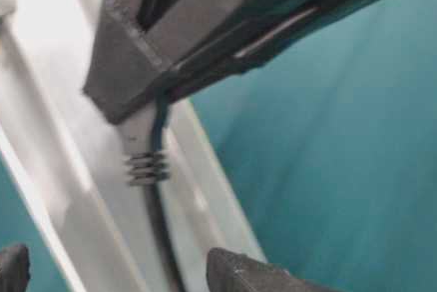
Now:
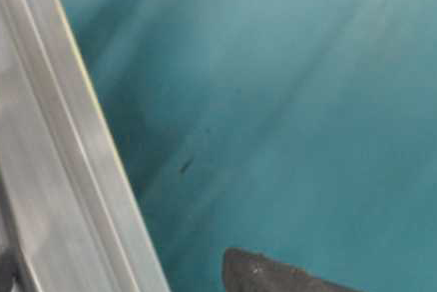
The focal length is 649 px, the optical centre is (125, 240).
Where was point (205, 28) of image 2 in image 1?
out of view
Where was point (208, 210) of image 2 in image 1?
[252, 97]
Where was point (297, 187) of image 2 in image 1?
[344, 67]
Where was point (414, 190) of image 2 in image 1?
out of view
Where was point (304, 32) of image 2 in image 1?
out of view
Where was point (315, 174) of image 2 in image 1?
[362, 52]
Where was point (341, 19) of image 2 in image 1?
out of view
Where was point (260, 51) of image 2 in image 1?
out of view
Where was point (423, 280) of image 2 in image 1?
out of view
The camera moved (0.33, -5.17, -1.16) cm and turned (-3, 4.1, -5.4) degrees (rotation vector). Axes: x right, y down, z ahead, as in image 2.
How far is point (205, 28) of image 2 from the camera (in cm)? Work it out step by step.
Same point in image 1: out of view, so can't triangulate
Estimated depth ≈ 25.3 cm
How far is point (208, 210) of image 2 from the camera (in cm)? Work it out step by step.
Same point in image 1: (252, 97)
Lens distortion: small
Corrected for the turn = (252, 97) rotated by (3, -4.1, 5.4) degrees = (220, 73)
Disparity in y = 73 − 210 = -137 px
Pixels from centre = 73 − 240 = -167 px
Depth = (focal length × move down − pixels from centre × move ahead) ÷ disparity = (649 × (-5.17) − (-167) × (-1.16)) ÷ (-137) = (-3355.33 − 193.72) ÷ (-137) = -3549.05 ÷ (-137) = 25.9 cm
